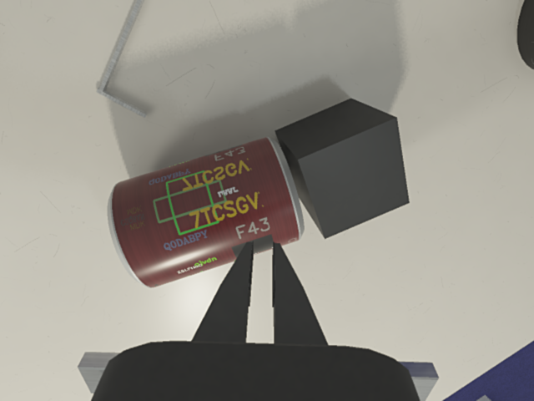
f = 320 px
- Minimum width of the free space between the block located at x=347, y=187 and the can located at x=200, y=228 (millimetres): 5 mm
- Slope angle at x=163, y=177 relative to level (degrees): 79 degrees
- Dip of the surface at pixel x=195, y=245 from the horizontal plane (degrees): 3 degrees
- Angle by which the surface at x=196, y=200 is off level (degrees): 42 degrees
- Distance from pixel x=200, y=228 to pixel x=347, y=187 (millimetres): 94 mm
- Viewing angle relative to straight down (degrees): 30 degrees
